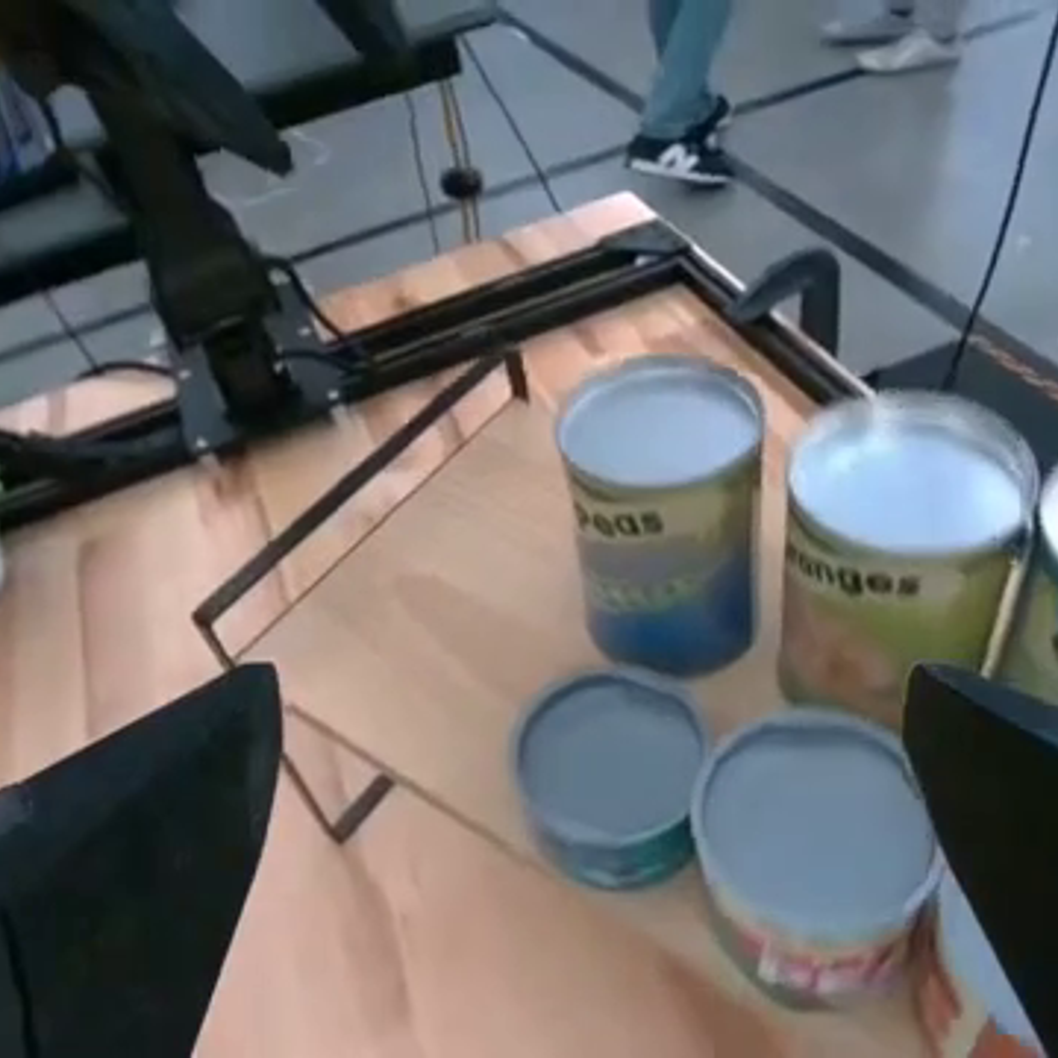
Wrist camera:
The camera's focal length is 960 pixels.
The yellow-green labelled can seen at column 909, row 465, length end to end (m)? -> Around 0.103 m, longest side.
Edge to edge, how wide is the yellow-green labelled can seen at column 909, row 465 (m)? -> roughly 0.061 m
In three-dimensional space, how far apart are the silver-topped can seen at column 659, row 421 and the tomato can seen at column 815, row 847 (m)? -> Approximately 0.138 m.
What's the range from the camera to the tomato can seen at column 815, row 847 (m)? -> The camera is 0.244 m from the tomato can seen at column 815, row 847.
